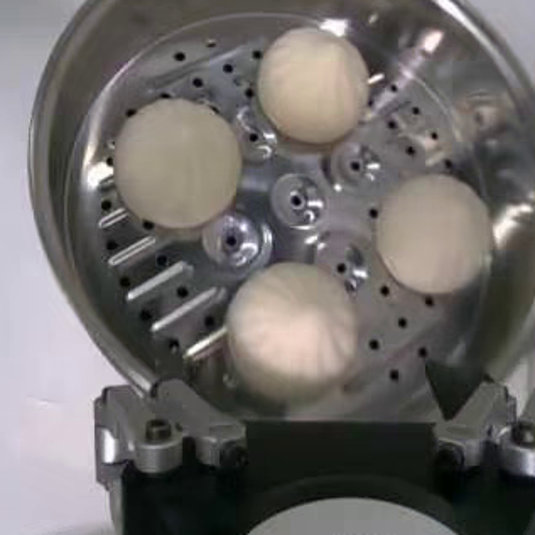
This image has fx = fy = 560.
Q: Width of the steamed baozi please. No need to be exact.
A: 3 inches.
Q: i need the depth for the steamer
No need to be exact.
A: 15 inches.
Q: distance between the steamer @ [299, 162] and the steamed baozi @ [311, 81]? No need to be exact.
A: 2 inches.
